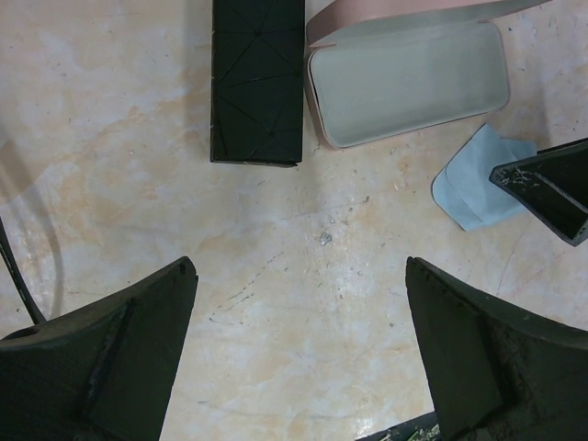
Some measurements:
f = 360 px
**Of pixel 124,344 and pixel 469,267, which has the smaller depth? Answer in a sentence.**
Checking pixel 124,344 against pixel 469,267, the one with less depth is pixel 124,344.

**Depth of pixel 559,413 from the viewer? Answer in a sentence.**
The range from the camera to pixel 559,413 is 6.2 cm.

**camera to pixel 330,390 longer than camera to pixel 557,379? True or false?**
True.

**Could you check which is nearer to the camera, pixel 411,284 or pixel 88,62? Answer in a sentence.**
Between pixel 88,62 and pixel 411,284, the nearer to the camera turns out to be pixel 411,284.

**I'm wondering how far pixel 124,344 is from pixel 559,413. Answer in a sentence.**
Pixel 559,413 and pixel 124,344 sit about 9.4 cm from each other.

